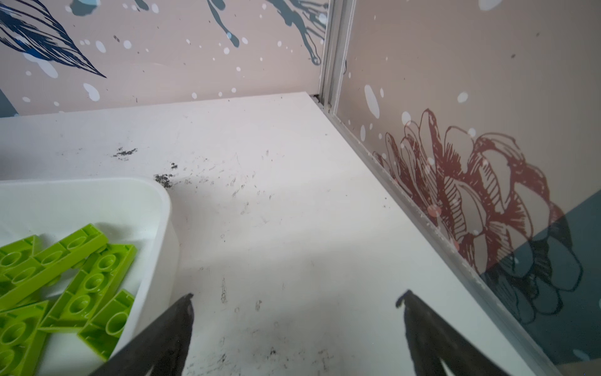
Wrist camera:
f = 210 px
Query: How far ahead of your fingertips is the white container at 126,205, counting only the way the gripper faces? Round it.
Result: About 10 cm
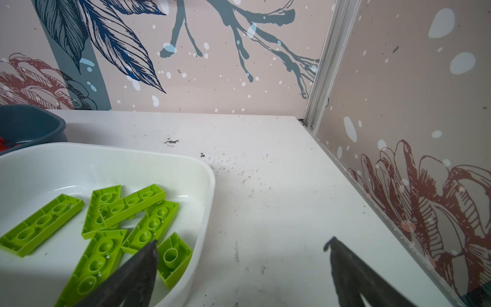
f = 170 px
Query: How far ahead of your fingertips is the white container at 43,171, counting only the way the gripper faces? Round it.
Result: About 12 cm
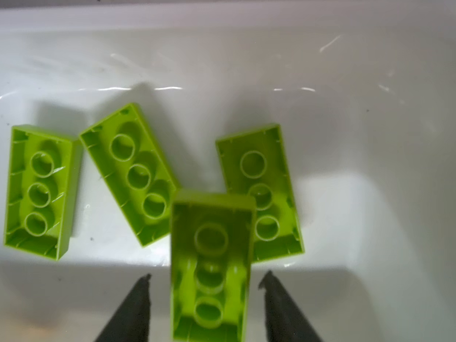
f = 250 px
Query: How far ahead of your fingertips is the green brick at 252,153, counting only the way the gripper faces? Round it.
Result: About 4 cm
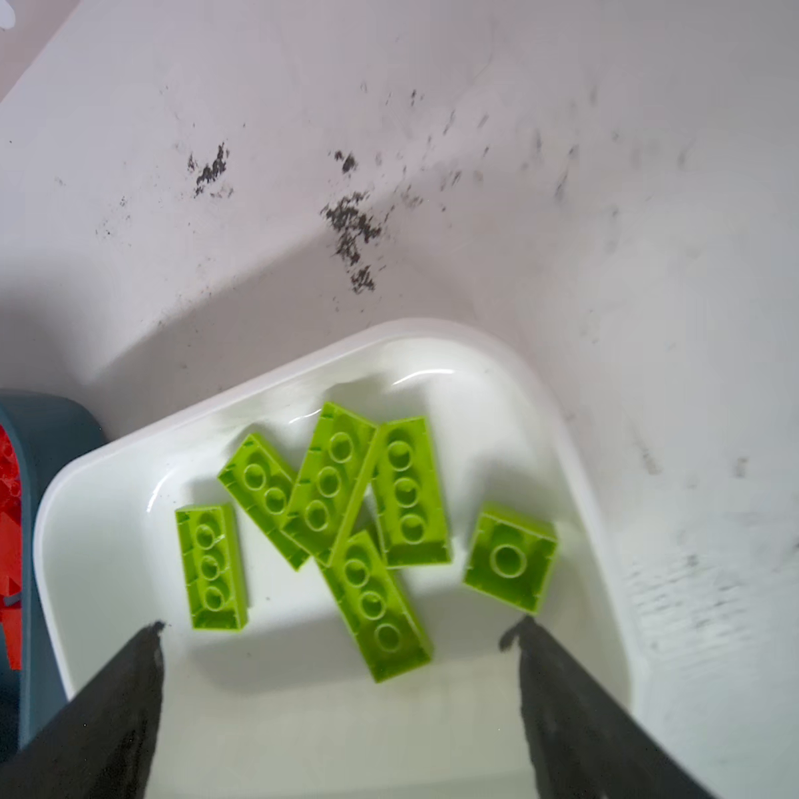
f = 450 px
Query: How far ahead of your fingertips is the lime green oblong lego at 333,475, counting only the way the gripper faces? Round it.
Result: About 11 cm
